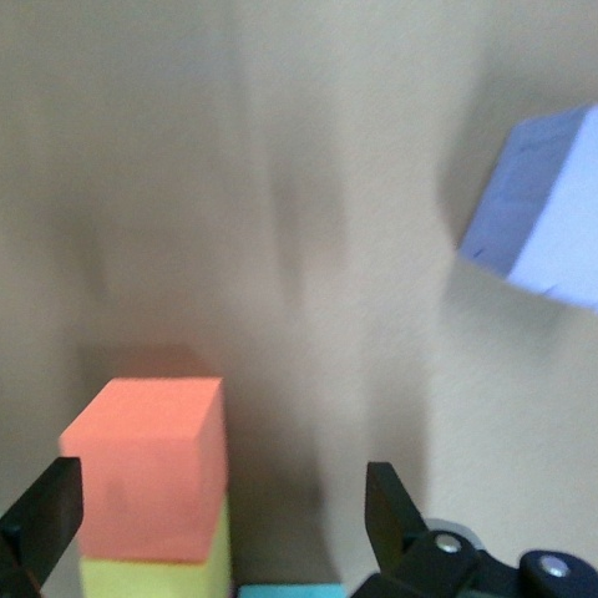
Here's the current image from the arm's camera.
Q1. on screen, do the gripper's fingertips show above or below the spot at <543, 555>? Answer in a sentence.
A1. The gripper's fingertips appear above the spot at <543, 555> in the image.

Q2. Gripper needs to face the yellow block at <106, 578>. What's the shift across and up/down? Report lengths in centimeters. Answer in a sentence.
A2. In the wrist camera view, aligning the jaws with the yellow block at <106, 578> takes a move of 5.5 centimetres left and 6.1 centimetres down.

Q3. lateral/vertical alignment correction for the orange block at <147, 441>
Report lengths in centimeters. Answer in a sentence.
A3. To face the orange block at <147, 441> head-on, the hand should translate 3.3 centimetres left and 0.5 centimetres up.

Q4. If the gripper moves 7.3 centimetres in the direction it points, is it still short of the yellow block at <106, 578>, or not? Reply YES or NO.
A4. NO

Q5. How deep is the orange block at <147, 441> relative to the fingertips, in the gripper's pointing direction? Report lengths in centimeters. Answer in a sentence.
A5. Counting only the direction the gripper points, the orange block at <147, 441> is ahead of the jaw tips by 2.9 centimetres.

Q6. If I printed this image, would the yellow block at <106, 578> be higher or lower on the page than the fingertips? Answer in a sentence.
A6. The yellow block at <106, 578> is lower in the image.

